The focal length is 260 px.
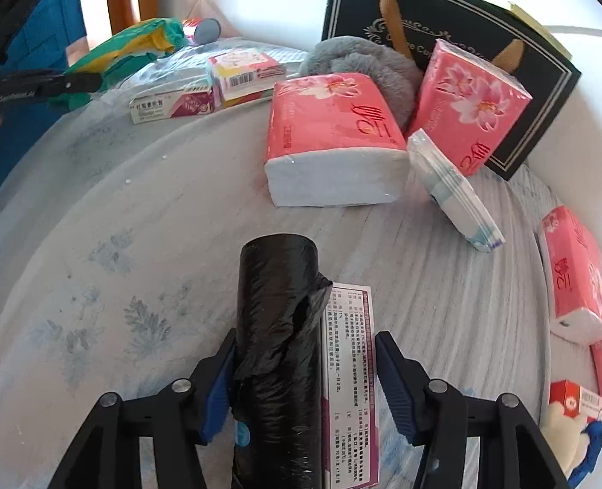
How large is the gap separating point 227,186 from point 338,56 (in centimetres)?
17.1

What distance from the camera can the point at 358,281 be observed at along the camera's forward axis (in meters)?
0.155

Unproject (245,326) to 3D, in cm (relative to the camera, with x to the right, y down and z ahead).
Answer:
(-2.1, 3.0, 9.4)

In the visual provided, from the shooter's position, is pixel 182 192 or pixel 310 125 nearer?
pixel 310 125

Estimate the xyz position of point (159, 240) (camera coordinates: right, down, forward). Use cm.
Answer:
(-9.6, -0.5, 16.0)

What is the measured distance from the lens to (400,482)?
91 mm

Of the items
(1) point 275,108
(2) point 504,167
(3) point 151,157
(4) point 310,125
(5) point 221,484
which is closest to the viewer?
(5) point 221,484

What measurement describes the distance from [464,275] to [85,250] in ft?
0.935

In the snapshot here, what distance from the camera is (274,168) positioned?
15.0cm

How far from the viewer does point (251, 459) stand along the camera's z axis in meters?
0.069

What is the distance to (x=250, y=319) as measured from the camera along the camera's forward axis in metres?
0.094

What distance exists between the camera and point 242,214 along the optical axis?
173mm

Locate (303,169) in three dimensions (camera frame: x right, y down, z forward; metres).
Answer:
(0.001, -0.044, 0.150)

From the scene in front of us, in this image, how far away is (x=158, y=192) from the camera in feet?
0.592

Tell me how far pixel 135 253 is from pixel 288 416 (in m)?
0.144

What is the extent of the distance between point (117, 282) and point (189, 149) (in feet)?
0.418

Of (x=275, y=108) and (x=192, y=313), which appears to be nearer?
(x=192, y=313)

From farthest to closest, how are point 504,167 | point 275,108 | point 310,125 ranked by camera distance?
point 504,167
point 275,108
point 310,125

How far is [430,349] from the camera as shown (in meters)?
0.136

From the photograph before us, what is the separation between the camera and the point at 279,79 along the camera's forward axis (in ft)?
0.804

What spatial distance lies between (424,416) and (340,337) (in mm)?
52

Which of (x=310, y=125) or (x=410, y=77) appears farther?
(x=410, y=77)

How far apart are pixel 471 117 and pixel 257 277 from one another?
0.211 meters
